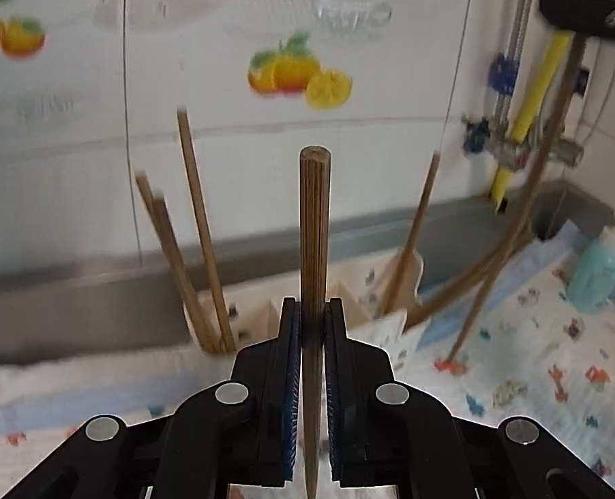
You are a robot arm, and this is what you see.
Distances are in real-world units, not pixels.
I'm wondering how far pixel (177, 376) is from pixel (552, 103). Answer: 55.4 centimeters
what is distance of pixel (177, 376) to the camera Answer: 38.6 centimeters
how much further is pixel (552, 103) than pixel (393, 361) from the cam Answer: 11.2 centimeters
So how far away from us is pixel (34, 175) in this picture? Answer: 28.0 centimeters
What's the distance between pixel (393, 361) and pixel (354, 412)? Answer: 28.5 centimeters
